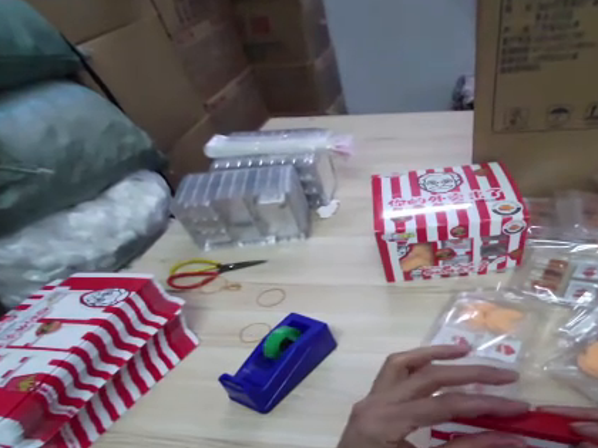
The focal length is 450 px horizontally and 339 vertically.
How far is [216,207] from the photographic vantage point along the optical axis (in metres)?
0.817

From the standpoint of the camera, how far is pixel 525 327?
512mm

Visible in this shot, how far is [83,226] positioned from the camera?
3.457ft

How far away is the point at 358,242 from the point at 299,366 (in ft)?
1.146

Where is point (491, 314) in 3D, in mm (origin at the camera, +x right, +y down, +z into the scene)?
(252, 153, 546)

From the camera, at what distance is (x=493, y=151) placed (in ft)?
2.291

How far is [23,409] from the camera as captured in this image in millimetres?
446

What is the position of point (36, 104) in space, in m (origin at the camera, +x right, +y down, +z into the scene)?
(-0.449, -0.257, 1.026)

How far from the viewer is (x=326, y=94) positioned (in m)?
2.056

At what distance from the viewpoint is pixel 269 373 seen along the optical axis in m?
0.501

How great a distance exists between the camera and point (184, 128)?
1.609 meters

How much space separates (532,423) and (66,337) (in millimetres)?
505

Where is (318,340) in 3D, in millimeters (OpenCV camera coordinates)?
(20, 188, 538)

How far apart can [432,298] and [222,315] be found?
1.036 ft

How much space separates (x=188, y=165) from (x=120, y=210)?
0.489 meters

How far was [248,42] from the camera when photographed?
6.675 feet
